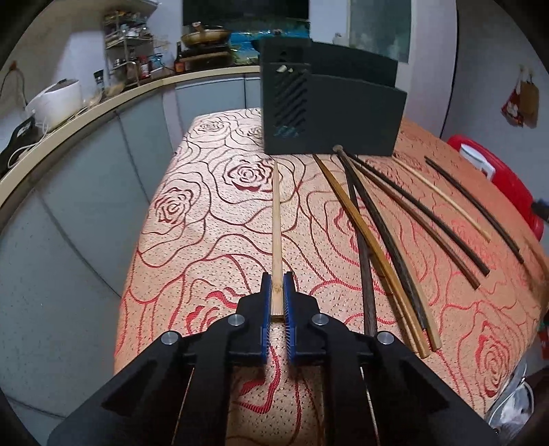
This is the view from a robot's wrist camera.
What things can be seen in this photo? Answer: Chopsticks, a dark perforated holder, a patterned tablecloth, black gripper fingers, a curved counter and a red item at the right.
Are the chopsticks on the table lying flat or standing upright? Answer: Lying flat
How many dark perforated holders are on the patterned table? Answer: One
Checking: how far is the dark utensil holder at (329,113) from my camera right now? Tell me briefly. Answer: Estimated at 242 millimetres.
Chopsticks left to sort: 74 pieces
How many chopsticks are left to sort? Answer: 74 pieces
